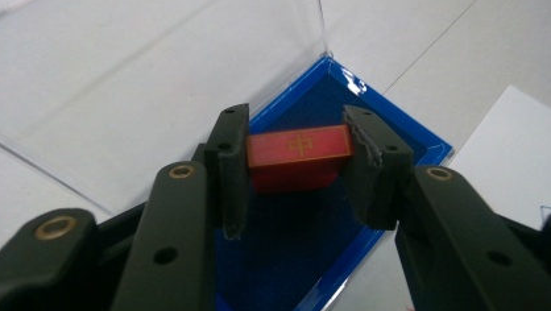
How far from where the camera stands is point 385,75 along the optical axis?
6.88 inches

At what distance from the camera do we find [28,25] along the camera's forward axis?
191 millimetres

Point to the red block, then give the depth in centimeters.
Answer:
(299,157), 9.8 centimeters

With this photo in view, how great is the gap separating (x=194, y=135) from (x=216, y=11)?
0.10m

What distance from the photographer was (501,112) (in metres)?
0.16

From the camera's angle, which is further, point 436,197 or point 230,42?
point 230,42

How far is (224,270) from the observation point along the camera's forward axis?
0.12m

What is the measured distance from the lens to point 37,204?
5.73 inches

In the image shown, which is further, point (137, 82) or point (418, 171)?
point (137, 82)

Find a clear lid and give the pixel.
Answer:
(160, 82)

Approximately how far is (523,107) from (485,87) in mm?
23

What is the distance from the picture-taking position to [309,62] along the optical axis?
179 millimetres

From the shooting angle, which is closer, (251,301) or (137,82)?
(251,301)

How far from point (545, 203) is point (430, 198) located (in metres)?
0.13

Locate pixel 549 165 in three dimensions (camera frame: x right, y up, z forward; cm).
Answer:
(14.6, -0.5, 15.2)

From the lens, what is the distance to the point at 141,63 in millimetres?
179

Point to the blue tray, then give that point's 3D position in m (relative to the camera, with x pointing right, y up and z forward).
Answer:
(418,136), at (0.072, 0.010, 0.143)

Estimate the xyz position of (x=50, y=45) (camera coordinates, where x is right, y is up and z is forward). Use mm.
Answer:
(-147, 72, 184)

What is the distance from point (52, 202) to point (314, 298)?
0.457 ft

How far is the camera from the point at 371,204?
0.09 meters
